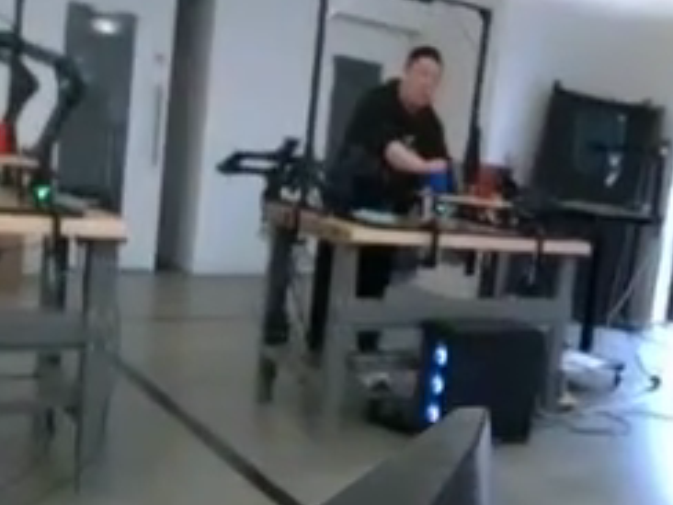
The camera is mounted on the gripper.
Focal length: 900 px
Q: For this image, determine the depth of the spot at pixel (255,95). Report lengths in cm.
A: Roughly 629.4 cm
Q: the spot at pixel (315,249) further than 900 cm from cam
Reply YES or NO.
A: NO
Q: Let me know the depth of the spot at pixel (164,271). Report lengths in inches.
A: Roughly 251.5 in
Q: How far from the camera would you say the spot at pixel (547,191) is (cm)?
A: Roughly 449.8 cm
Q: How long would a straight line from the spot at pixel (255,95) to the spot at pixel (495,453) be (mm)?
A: Roughly 3468 mm
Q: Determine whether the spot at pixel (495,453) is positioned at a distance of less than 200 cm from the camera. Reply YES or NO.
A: NO
